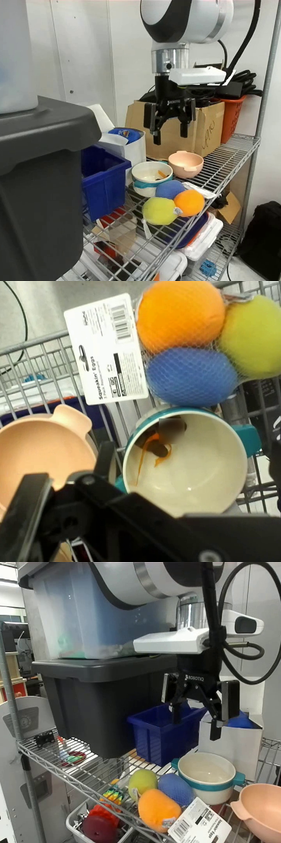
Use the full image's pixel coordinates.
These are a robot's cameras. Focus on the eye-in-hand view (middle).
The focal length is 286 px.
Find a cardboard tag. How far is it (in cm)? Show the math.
Position in the image: (106, 350)
Opposite edges: (96, 301), (117, 401)
Size in the image = √((117 − 96)² + (401 − 301)²) = 102 px
True size ≈ 10.1 cm
Depth = focal length × true size ÷ size in the image = 286 × 10.1 ÷ 102 = 28.3 cm
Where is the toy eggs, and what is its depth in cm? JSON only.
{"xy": [206, 337], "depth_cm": 26.3}
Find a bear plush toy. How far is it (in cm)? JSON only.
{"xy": [160, 448], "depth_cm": 32.5}
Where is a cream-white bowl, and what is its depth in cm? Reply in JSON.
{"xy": [206, 464], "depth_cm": 34.6}
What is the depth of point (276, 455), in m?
0.15
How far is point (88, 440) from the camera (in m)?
0.29
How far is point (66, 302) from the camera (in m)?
0.97
